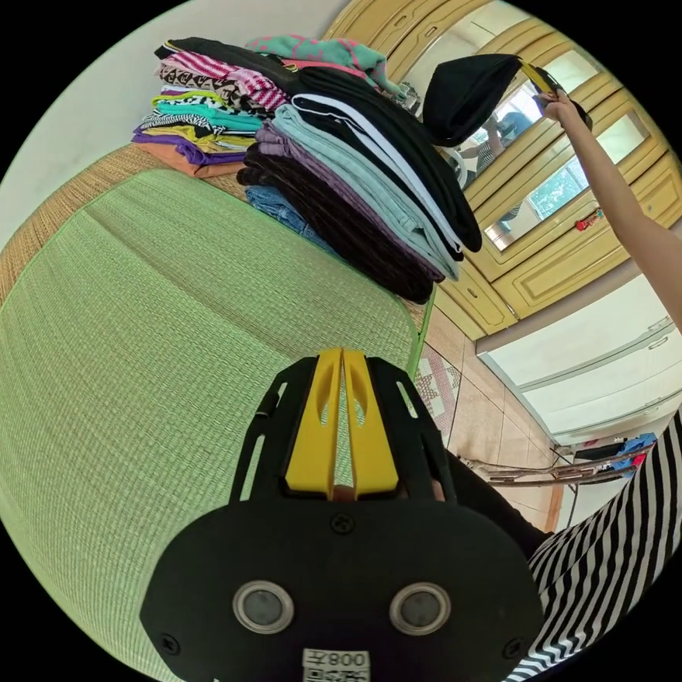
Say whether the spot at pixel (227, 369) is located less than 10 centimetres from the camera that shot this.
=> no
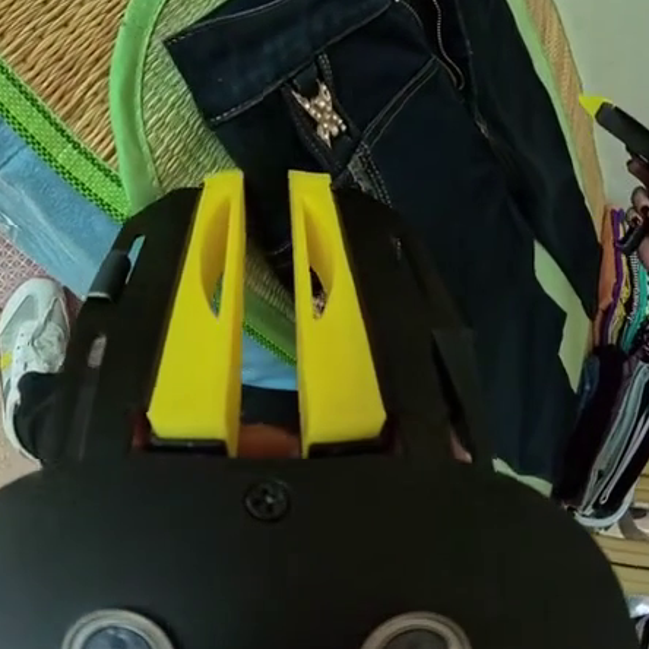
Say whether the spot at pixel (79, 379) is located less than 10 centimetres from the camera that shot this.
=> yes
